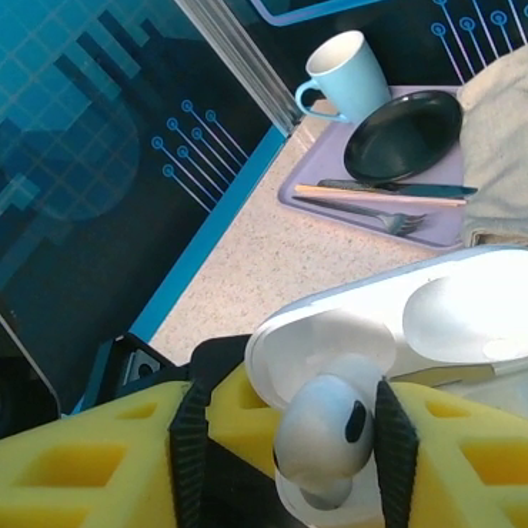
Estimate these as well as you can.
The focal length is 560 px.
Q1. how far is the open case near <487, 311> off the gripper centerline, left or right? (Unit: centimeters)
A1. Something like 3.4 centimeters right.

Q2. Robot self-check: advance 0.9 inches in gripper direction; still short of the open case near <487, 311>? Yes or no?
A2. no

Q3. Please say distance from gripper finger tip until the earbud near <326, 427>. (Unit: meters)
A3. 0.008 meters from the fingertips.

